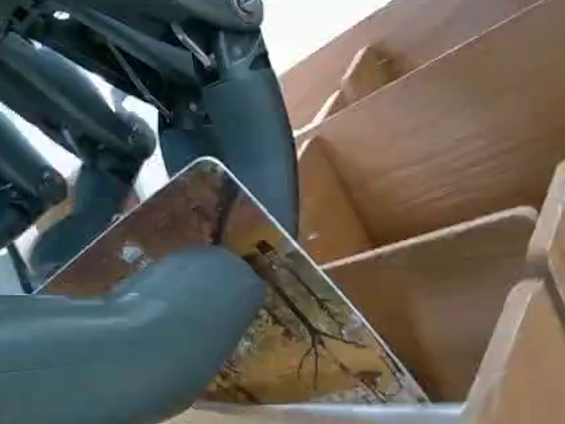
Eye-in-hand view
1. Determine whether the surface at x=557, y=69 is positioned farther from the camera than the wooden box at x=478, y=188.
Nope.
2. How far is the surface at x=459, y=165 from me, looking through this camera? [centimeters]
Around 18.7 cm.
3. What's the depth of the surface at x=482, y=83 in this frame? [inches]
That's 6.8 in.
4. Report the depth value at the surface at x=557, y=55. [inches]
Depth: 6.2 in.
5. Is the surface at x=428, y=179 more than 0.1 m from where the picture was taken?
Yep.
